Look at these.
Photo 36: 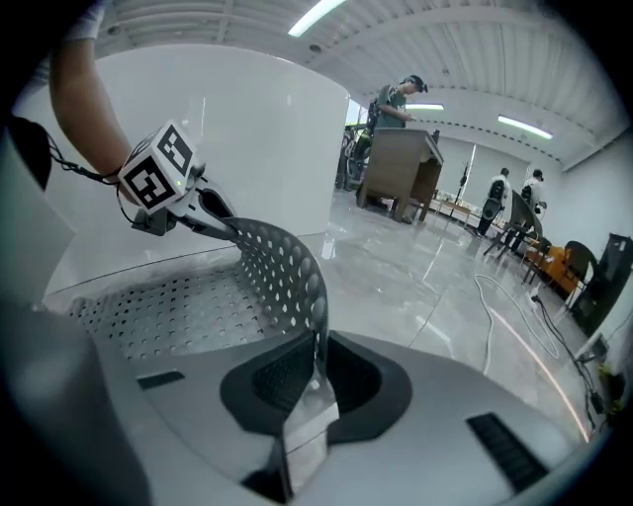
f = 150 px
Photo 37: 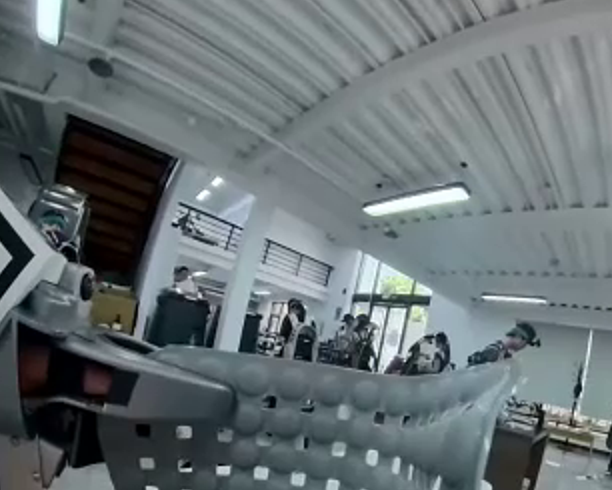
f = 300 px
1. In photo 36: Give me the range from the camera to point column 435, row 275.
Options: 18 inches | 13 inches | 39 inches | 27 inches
18 inches
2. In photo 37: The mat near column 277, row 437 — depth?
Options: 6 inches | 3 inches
6 inches
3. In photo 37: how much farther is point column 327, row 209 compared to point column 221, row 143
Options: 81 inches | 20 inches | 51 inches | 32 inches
32 inches
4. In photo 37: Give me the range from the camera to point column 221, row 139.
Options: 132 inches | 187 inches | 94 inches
132 inches
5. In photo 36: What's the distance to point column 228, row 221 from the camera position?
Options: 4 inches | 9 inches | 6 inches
9 inches
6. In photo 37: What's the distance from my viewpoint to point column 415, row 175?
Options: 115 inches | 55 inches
115 inches
